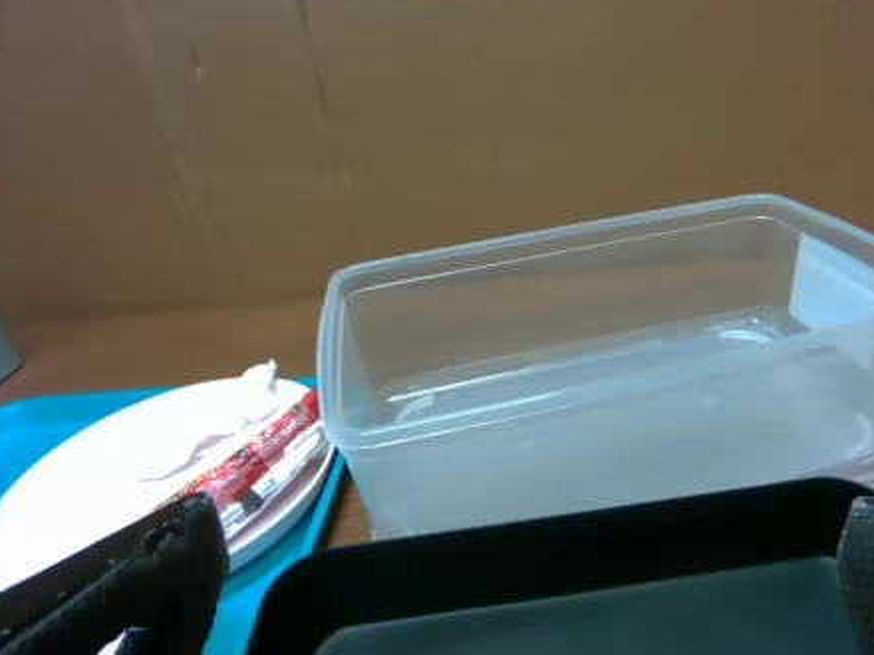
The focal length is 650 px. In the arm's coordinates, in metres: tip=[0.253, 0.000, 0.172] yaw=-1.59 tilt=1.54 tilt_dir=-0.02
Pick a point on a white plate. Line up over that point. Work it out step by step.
White plate: at (122, 465)
Where the gripper would land: below the picture
Offset right in the picture ≈ -0.275 m
Offset up in the picture ≈ 0.242 m
Picture right, in the arm's axes = (cos(yaw), sin(yaw)) = (cos(-1.59), sin(-1.59)) = (-0.019, -1.000)
Picture up, in the arm's axes = (-sin(yaw), cos(yaw)) = (1.000, -0.019)
Move = offset right × picture right + offset up × picture up = -0.275 × (-0.019, -1.000) + 0.242 × (1.000, -0.019) = (0.247, 0.270) m
New position = tip + move = (0.253, 0.000) + (0.247, 0.270) = (0.500, 0.270) m
Length of the move = √(0.247² + 0.270²) = 0.366 m
Lined up already (within 0.02 m)? 0.366 ≥ 0.02, so no
